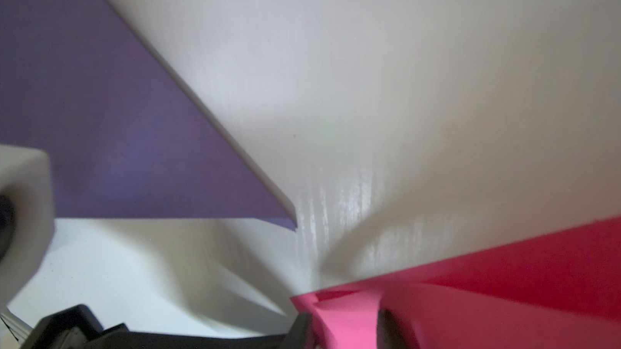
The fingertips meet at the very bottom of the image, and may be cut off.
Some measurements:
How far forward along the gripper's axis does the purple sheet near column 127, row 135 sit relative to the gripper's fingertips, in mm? 30 mm
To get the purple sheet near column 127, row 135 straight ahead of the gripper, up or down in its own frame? up
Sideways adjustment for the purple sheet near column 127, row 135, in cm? left by 8.1 cm
